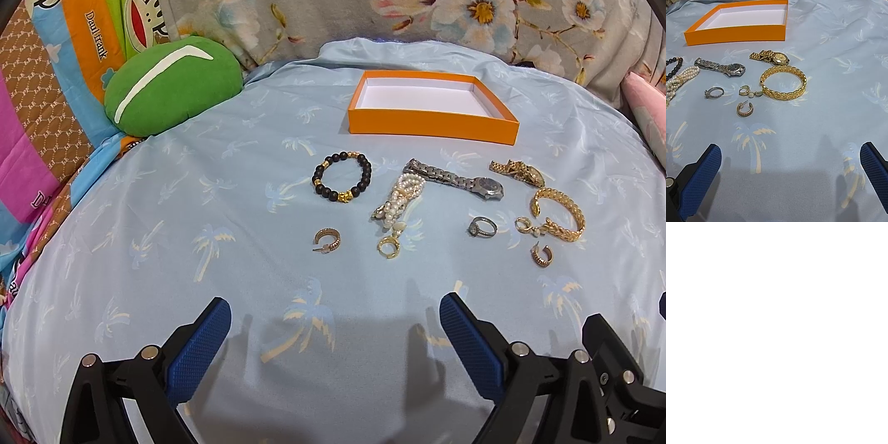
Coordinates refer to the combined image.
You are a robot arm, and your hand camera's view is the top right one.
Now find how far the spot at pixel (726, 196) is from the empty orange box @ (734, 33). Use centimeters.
The distance is about 26.8 cm.
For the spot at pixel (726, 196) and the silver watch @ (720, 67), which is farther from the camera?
It would be the silver watch @ (720, 67).
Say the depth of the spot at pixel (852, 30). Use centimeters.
I'd say 31.6 cm.
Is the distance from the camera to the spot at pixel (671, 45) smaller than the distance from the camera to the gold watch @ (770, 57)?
No
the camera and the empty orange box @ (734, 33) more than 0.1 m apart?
Yes
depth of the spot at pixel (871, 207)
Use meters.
About 0.109 m.
